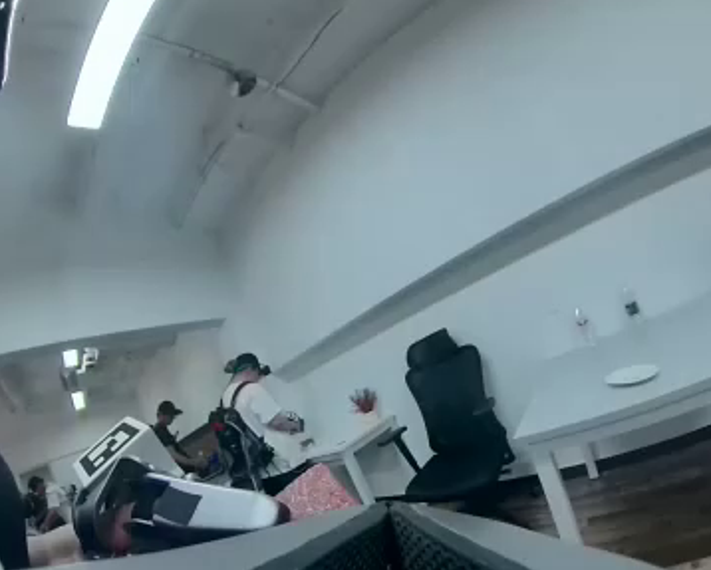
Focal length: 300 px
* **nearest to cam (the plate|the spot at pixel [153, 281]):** the plate
